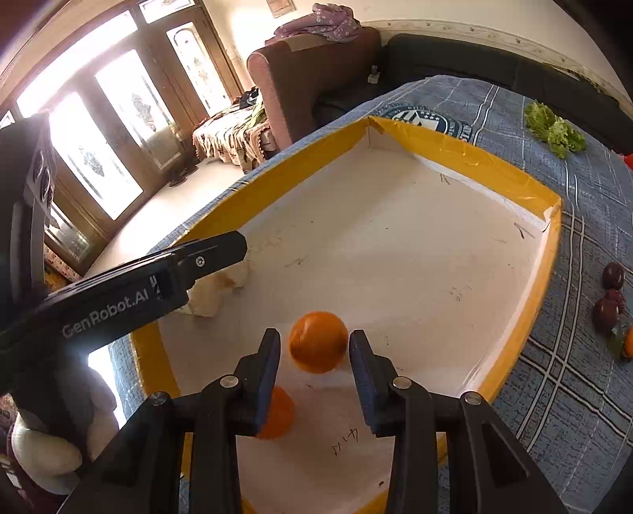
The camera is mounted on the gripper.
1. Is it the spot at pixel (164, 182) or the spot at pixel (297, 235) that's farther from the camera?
the spot at pixel (164, 182)
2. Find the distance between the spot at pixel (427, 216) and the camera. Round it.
roughly 18 centimeters
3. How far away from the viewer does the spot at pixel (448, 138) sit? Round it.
roughly 18 centimeters
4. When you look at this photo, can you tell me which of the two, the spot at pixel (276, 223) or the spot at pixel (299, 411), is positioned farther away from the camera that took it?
the spot at pixel (276, 223)
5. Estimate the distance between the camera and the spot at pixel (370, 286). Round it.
roughly 16 centimeters
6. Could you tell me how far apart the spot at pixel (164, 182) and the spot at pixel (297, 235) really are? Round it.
roughly 296 centimeters
